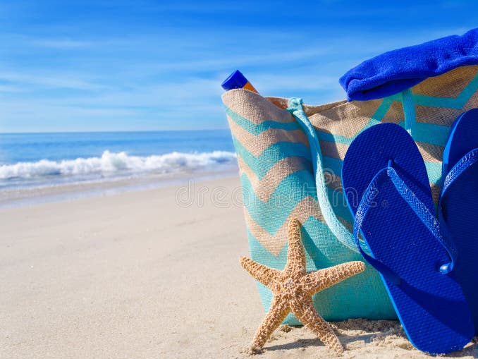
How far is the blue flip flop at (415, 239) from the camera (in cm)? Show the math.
Edges: (366, 128), (439, 355)
Physical size: about 27.2 cm
Apparent size = sqrt((439 - 366)^2 + (355 - 128)^2) = 238 px
Focal length: about 770 px
Distance = focal length * physical size / apparent size = 770 * 27.2 / 238 = 88.0 cm
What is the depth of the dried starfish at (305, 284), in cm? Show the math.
Edges: (249, 352), (364, 264)
Physical size: about 17.2 cm
Apparent size = sqrt((364 - 249)^2 + (352 - 264)^2) = 145 px
Distance = focal length * physical size / apparent size = 770 * 17.2 / 145 = 91.3 cm
